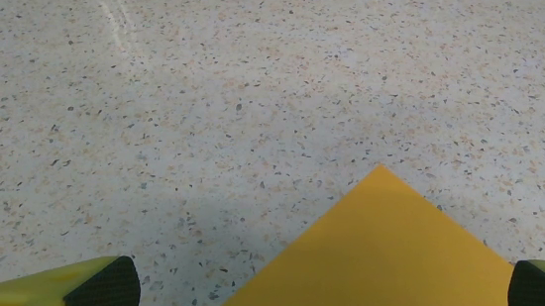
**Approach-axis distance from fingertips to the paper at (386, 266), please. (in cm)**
6.1

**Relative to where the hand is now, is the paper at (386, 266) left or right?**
right

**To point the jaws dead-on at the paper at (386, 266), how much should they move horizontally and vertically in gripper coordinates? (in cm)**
2.9 right; 5.8 down

